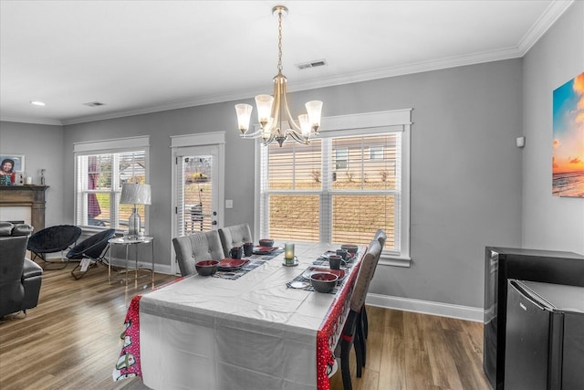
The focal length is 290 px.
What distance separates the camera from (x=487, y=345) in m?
2.13

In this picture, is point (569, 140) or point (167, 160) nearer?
point (569, 140)

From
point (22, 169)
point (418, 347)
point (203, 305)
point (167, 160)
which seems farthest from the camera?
point (22, 169)

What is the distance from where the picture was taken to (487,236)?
3057mm

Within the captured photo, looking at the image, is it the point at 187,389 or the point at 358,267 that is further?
the point at 358,267

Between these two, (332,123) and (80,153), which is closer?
(332,123)

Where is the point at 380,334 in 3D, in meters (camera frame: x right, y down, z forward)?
(0.84, 1.32, 2.78)

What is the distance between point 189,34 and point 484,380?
3.67 meters

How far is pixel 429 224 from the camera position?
3.26 meters

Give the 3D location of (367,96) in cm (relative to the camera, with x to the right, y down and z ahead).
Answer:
(90, -118, 352)

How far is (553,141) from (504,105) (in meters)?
0.83

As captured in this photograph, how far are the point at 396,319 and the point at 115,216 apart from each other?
4930 millimetres

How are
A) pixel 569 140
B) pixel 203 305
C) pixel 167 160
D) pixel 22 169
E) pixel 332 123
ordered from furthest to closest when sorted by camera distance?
pixel 22 169, pixel 167 160, pixel 332 123, pixel 569 140, pixel 203 305

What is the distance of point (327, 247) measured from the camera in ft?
9.92

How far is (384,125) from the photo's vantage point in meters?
3.41

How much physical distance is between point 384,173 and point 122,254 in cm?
458

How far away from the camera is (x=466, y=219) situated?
10.2 feet

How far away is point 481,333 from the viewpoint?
9.16 ft

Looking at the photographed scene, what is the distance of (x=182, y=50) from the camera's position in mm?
2982

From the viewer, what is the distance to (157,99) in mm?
4484

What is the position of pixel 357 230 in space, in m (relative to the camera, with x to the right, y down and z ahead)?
(0.80, 0.43, 3.59)

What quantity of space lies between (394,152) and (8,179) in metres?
6.76

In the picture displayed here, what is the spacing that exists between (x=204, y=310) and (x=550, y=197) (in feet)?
9.11
